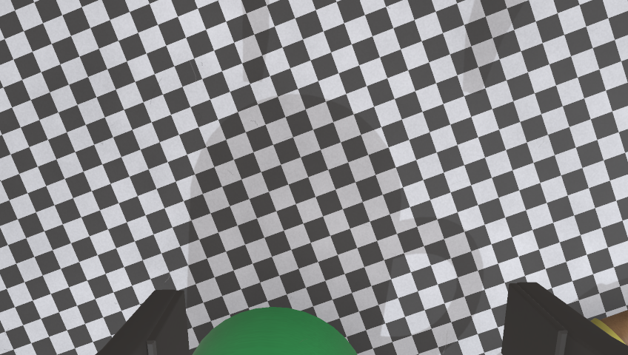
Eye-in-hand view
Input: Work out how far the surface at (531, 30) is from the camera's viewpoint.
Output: Approximately 15 centimeters.
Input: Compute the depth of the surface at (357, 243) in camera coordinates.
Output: Approximately 16 centimeters.
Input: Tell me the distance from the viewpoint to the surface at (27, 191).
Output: Approximately 16 centimeters.
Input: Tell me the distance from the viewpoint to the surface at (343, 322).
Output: Approximately 16 centimeters.
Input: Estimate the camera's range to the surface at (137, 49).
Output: Approximately 16 centimeters.
